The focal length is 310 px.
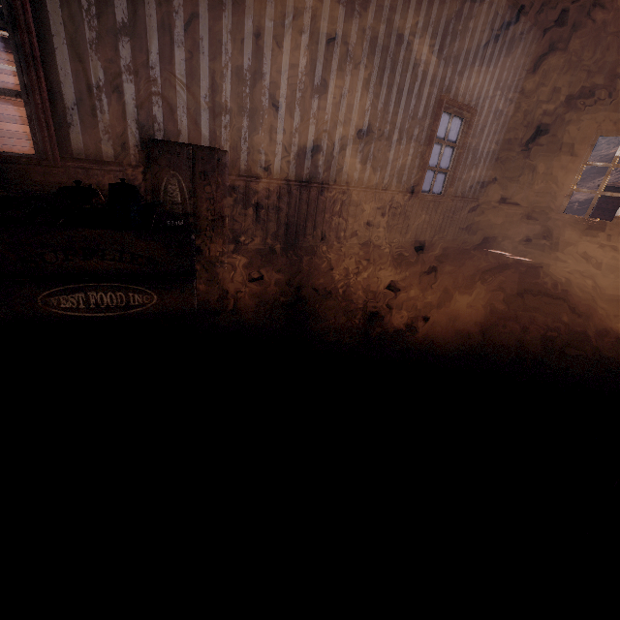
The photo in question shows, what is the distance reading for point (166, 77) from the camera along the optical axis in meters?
2.84

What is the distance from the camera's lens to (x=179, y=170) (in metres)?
2.43

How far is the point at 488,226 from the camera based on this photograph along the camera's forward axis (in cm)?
682

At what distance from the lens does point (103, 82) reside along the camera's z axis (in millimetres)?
2619

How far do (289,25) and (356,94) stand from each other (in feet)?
3.79

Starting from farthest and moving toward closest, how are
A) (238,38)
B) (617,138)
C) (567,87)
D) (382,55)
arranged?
(617,138)
(567,87)
(382,55)
(238,38)

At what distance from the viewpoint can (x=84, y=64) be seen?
2512 millimetres

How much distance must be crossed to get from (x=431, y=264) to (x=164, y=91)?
3.77m

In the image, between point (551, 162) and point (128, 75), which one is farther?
point (551, 162)

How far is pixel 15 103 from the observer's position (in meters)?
9.60

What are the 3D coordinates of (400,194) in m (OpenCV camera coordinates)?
(1.53, -1.96, 5.24)

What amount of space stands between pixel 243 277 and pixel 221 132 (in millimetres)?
1611

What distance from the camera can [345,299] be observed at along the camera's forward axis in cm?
291

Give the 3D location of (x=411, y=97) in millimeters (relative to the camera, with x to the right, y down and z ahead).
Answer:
(1487, -3124, 4555)

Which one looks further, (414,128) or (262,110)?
(414,128)

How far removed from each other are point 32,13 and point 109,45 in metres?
0.48

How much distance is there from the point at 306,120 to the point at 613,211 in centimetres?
2560

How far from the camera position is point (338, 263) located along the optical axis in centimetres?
393

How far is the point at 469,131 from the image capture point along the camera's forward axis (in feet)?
18.1

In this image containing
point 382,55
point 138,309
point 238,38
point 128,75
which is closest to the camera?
point 138,309

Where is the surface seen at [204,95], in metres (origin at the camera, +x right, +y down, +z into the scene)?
(-1.04, -2.13, 3.07)

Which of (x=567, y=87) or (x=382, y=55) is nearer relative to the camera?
(x=382, y=55)

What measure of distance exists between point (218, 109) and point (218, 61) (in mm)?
403
